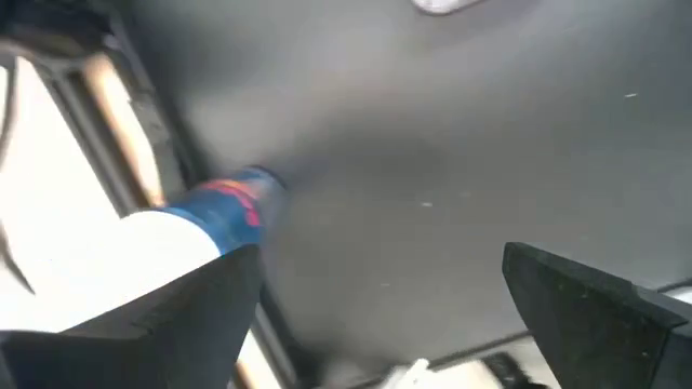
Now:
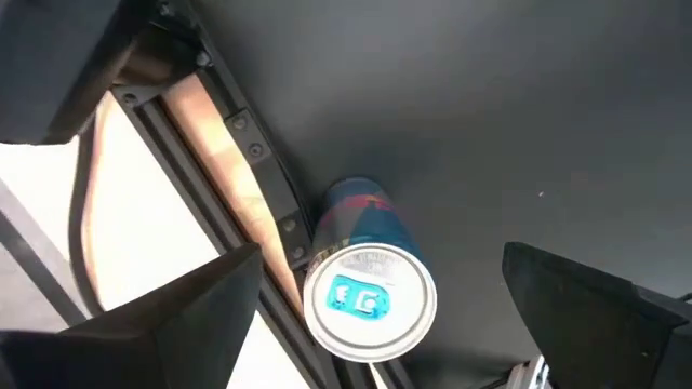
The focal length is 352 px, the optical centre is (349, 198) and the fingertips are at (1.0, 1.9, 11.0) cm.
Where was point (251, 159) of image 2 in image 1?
[148, 137]
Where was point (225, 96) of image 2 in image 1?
[131, 78]
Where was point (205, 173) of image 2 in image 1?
[115, 146]
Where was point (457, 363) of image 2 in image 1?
[343, 354]
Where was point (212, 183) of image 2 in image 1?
[119, 156]
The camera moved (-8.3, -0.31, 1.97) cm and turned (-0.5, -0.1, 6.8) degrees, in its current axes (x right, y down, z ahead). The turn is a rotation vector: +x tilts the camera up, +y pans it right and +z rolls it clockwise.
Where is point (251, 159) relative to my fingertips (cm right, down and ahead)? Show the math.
Same point in image 1: (148, 137)
Lens distortion: small
With the camera's turn undone = (148, 137) rotated by (0.5, 0.1, -6.8) degrees = (143, 158)
Parallax in x = 143 − 251 = -108 px
Pixels from centre = 143 − 349 = -206 px
Depth = (focal length × move right − pixels from centre × move ahead) / parallax = (352 × (-8.3) − (-206) × 1.97) / (-108) = (-2921.6 − (-405.82)) / (-108) = -2515.78 / (-108) = 23.3 cm
Right of the camera = (x − centre x) × depth / focal length = (251 − 349) × 23.3 / 352 = -6.5 cm
Down from the camera = (y − centre y) × depth / focal length = (159 − 198) × 23.3 / 352 = -2.6 cm
Offset = (right, down, depth) − fingertips = (-6.5, -2.6, 23.3) − (1.0, 1.9, 11.0) = (-7.5, -4.5, 12.3) cm
Would the fingertips close on that exact spot? no
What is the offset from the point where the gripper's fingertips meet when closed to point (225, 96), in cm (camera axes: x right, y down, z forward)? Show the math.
Same point in image 1: (131, 78)
Lens distortion: small
With the camera's turn undone = (131, 78) rotated by (0.5, 0.1, -6.8) degrees = (118, 101)
Parallax in x = 118 − 225 = -107 px
Pixels from centre = 118 − 349 = -231 px
Depth = (focal length × move right − pixels from centre × move ahead) / parallax = (352 × (-8.3) − (-231) × 1.97) / (-107) = (-2921.6 − (-455.07)) / (-107) = -2466.53 / (-107) = 23.1 cm
Right of the camera = (x − centre x) × depth / focal length = (225 − 349) × 23.1 / 352 = -8.1 cm
Down from the camera = (y − centre y) × depth / focal length = (96 − 198) × 23.1 / 352 = -6.7 cm
Offset = (right, down, depth) − fingertips = (-8.1, -6.7, 23.1) − (1.0, 1.9, 11.0) = (-9.1, -8.6, 12.1) cm
Would the fingertips close on that exact spot? no
